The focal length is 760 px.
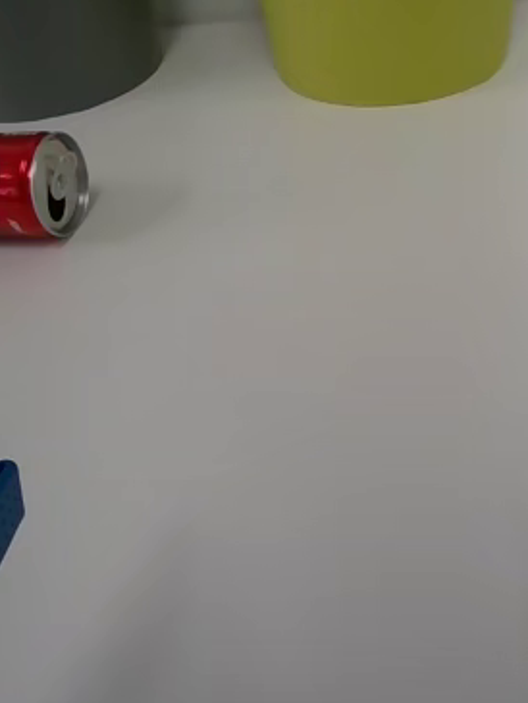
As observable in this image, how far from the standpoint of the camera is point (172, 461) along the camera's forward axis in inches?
10.63

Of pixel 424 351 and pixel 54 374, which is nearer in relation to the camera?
pixel 424 351

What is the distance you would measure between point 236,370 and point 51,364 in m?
0.078

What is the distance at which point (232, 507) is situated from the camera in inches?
9.92

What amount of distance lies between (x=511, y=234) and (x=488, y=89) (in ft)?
0.515

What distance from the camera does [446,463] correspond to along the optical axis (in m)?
0.251

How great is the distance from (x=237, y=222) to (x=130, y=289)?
0.217 ft

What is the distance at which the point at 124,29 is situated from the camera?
0.500 meters

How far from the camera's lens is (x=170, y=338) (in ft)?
1.045

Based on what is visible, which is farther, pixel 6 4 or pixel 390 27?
pixel 6 4

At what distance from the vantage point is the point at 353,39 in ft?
1.380

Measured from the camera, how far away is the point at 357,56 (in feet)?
1.406

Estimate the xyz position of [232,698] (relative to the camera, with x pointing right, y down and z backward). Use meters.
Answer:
(-0.008, 0.089, -0.209)

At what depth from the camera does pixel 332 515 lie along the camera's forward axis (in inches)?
9.61

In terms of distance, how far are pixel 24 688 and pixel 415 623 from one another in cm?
10.8

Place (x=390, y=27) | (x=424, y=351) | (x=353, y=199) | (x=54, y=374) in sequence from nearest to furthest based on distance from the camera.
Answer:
(x=424, y=351) → (x=54, y=374) → (x=353, y=199) → (x=390, y=27)

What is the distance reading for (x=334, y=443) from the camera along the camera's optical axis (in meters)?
0.264

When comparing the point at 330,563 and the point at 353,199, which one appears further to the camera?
the point at 353,199

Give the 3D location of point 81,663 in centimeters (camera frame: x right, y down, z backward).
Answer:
(-5.0, 8.5, -22.3)

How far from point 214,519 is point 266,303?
10.6 cm

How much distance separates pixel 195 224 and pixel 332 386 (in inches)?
5.40

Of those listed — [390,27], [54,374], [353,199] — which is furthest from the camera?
[390,27]

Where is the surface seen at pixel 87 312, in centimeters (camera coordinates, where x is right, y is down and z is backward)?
(-7.8, -1.8, -33.9)
